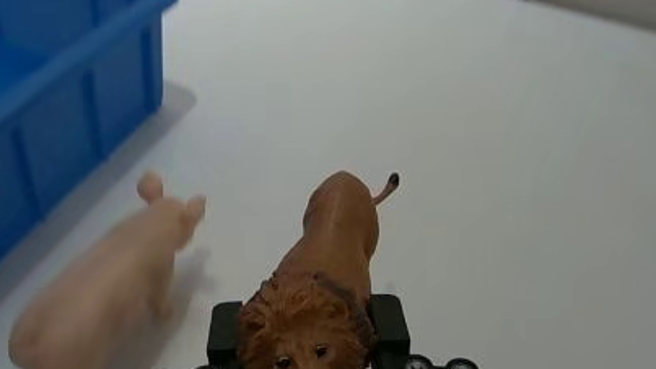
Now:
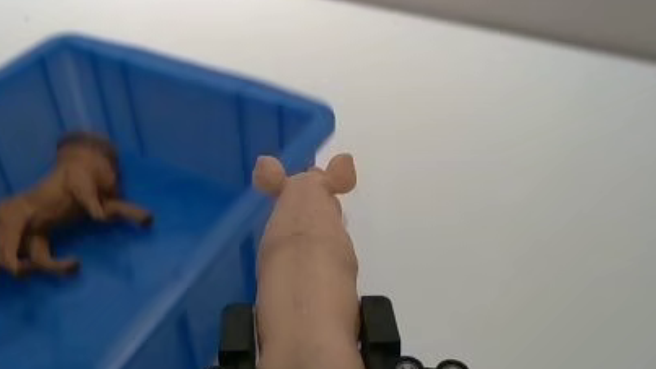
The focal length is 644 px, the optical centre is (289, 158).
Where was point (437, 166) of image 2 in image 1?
[284, 60]
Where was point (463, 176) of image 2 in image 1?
[307, 68]
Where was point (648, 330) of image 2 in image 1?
[449, 184]
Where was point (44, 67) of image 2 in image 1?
out of view
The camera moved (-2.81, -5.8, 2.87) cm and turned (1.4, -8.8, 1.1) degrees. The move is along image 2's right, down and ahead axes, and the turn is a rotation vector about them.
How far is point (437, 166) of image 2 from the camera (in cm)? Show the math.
Same point in image 1: (284, 60)
Lens distortion: small
Corrected for the turn = (284, 60) rotated by (-1.4, 8.8, -1.1) degrees = (382, 74)
Parallax in y = 74 - 166 = -92 px
Pixels from centre = 74 - 158 = -84 px
Depth = (focal length * move down - pixels from centre * move ahead) / parallax = (644 * (-5.8) - (-84) * 2.87) / (-92) = (-3735.2 - (-241.08)) / (-92) = -3494.12 / (-92) = 38.0 cm
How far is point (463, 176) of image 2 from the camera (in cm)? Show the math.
Same point in image 1: (307, 68)
Lens distortion: small
Corrected for the turn = (307, 68) rotated by (-1.4, 8.8, -1.1) degrees = (405, 81)
Parallax in y = 81 - 176 = -95 px
Pixels from centre = 81 - 158 = -77 px
Depth = (focal length * move down - pixels from centre * move ahead) / parallax = (644 * (-5.8) - (-77) * 2.87) / (-95) = (-3735.2 - (-220.99)) / (-95) = -3514.21 / (-95) = 37.0 cm
